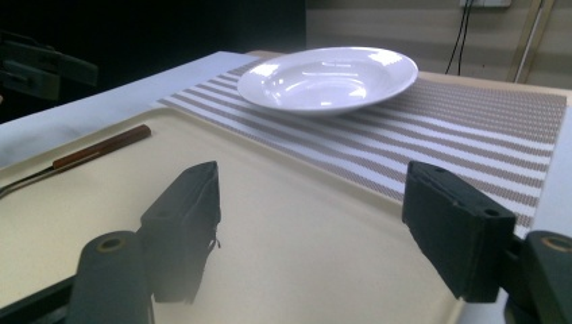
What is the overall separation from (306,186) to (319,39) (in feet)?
5.095

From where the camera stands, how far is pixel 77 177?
0.928 feet

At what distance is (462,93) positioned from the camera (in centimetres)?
33.9

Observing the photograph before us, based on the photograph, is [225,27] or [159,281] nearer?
[159,281]

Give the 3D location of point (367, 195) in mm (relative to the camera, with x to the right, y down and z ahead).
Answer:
(57, 23, 204)

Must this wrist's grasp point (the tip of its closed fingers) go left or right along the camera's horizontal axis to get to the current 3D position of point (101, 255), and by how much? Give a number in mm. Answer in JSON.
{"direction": "left", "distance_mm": 46}

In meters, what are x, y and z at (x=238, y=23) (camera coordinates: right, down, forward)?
(-0.170, -0.496, 1.051)

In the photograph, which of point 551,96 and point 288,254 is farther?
point 551,96

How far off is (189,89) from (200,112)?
10.6 cm

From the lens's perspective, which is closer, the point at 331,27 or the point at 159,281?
the point at 159,281

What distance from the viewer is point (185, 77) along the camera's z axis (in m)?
0.525

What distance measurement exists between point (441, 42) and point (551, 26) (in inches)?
13.97

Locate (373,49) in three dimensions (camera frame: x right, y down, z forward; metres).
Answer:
(0.117, -0.151, 0.392)

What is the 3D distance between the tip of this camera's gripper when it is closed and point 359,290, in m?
0.080

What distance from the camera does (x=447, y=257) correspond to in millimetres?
77

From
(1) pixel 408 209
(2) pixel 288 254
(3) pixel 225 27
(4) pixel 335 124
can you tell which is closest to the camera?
(1) pixel 408 209

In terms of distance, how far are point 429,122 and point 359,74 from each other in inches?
4.96

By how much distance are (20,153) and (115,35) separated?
582 mm

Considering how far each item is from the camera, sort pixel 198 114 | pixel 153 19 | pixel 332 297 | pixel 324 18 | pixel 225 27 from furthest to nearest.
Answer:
pixel 324 18 → pixel 225 27 → pixel 153 19 → pixel 198 114 → pixel 332 297

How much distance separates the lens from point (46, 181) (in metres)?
0.282

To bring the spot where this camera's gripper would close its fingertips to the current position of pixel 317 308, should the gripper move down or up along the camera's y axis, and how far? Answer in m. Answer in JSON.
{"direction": "down", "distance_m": 0.069}

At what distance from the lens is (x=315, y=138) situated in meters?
0.293

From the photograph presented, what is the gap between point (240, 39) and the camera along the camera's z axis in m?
1.077

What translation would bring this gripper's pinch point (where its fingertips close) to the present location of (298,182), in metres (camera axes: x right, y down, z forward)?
(0.002, 0.010, 0.122)

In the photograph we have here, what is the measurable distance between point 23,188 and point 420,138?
377 millimetres

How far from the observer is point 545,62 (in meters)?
1.119

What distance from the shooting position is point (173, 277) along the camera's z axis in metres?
0.068
